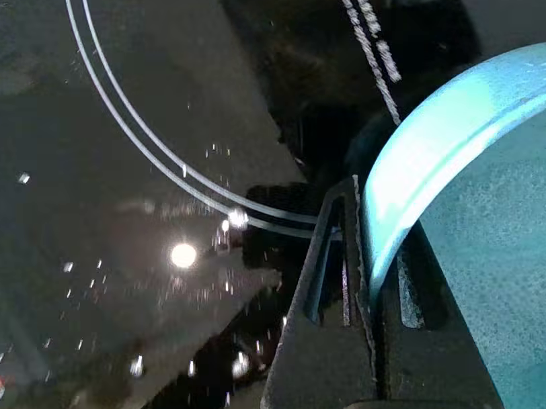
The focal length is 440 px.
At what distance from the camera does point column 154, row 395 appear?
About 18.5 cm.
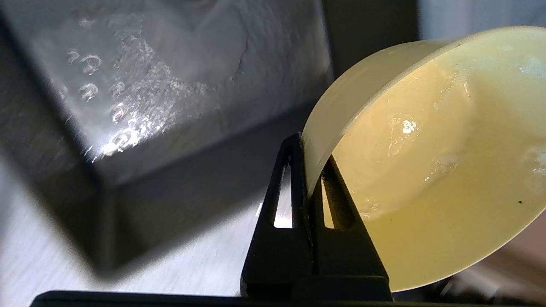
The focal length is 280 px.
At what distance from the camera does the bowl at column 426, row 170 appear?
About 16.0 cm.
